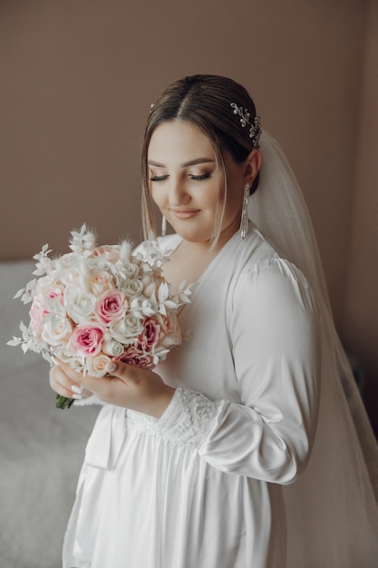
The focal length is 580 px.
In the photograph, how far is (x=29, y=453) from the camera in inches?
87.4

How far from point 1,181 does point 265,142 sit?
1.88 m

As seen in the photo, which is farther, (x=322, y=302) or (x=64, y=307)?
(x=322, y=302)

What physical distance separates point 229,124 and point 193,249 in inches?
12.7

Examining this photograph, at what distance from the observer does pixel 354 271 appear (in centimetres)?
364

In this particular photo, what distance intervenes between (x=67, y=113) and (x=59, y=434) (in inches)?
62.4

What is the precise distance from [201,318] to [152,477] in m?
0.39

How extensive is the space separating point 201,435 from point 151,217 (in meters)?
0.57

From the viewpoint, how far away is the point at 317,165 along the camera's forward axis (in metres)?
3.52

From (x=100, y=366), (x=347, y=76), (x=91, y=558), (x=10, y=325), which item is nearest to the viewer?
(x=100, y=366)

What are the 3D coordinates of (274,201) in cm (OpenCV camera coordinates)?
(22, -21, 150)

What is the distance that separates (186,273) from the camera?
4.59 feet

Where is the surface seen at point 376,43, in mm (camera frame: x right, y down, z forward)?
(1070, -1373, 3299)

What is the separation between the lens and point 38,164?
296 centimetres

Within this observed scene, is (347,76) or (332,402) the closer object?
(332,402)

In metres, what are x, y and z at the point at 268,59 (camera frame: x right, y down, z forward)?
(0.45, -1.26, 3.25)

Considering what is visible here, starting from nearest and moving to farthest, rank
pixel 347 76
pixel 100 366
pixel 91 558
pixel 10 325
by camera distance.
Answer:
pixel 100 366
pixel 91 558
pixel 10 325
pixel 347 76

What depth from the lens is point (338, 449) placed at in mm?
1735

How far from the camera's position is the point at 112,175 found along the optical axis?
10.2 ft

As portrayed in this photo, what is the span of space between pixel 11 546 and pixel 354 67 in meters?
3.05

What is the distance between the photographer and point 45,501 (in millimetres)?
2184

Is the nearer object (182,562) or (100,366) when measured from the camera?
(100,366)

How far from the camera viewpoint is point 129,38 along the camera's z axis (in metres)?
2.93
